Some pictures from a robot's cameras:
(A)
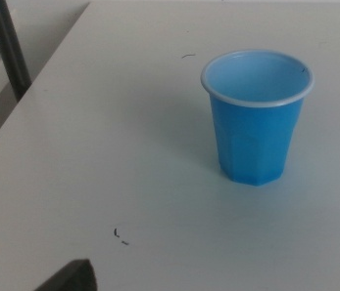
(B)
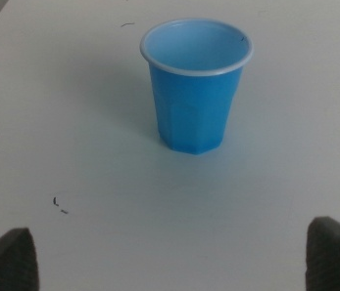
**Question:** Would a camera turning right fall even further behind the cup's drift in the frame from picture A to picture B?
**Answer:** yes

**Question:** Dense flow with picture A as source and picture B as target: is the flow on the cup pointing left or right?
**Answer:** left

